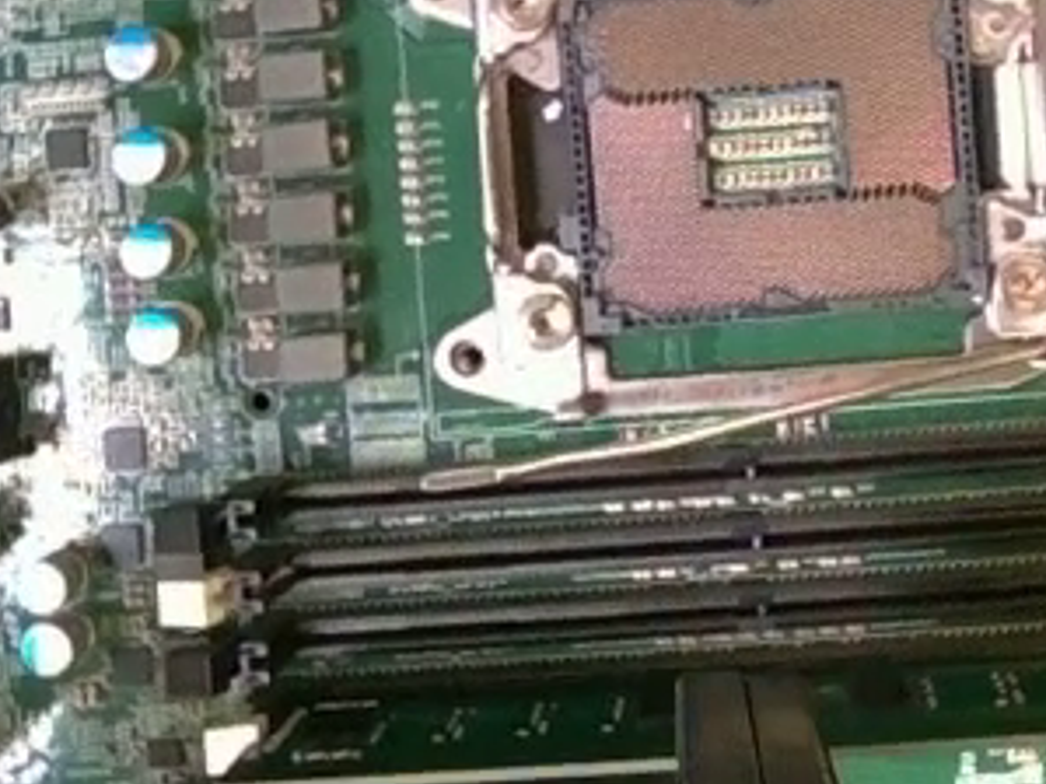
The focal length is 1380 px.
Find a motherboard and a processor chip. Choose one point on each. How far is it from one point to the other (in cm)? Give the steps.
Motherboard: at (1002, 267), depth ≈ 19.8 cm
Processor chip: at (774, 138), depth ≈ 20.3 cm
Gap across the image ≈ 3.7 cm
Depth gap = 20.3 - 19.8 = 0.5 cm
Straight-line distance = sqrt(gap across the image^2 + depth gap^2) = sqrt(3.7^2 + 0.5^2) = 3.7 cm
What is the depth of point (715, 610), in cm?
20.4
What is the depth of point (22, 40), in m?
0.210
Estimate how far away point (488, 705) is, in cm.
19.9
